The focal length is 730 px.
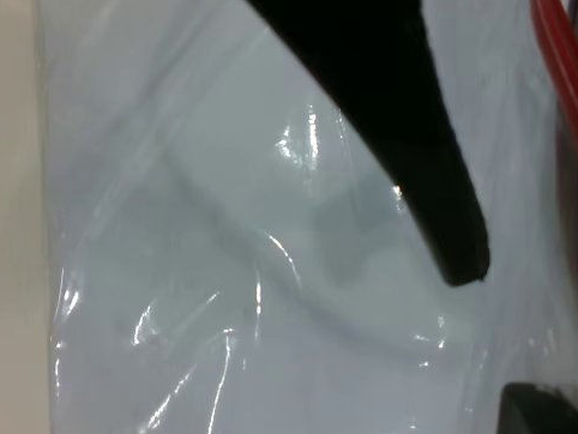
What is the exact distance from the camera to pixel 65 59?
0.293m

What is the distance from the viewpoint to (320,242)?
0.224 meters

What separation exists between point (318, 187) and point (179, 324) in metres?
0.062

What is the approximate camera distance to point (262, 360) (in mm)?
215

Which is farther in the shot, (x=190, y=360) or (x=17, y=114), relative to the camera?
(x=17, y=114)

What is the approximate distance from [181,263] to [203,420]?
5.4cm

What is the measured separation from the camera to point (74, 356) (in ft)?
0.814

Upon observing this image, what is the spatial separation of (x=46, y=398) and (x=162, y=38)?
139 millimetres

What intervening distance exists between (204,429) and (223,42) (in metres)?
0.139

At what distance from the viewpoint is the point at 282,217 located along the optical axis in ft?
0.770

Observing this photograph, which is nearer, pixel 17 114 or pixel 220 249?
pixel 220 249

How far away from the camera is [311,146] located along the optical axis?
0.237 meters

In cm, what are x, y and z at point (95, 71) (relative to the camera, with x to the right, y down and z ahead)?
(-7.5, -5.7, 28.6)

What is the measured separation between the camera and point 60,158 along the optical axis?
27.7 centimetres

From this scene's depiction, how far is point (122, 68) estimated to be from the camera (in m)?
0.282

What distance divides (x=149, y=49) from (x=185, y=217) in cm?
7.3

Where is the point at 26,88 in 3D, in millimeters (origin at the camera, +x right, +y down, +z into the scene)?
(-105, -52, 294)

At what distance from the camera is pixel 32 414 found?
0.242 metres

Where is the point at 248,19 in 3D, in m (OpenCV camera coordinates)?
(-0.015, -0.073, 0.272)

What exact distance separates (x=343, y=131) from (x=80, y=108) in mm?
108
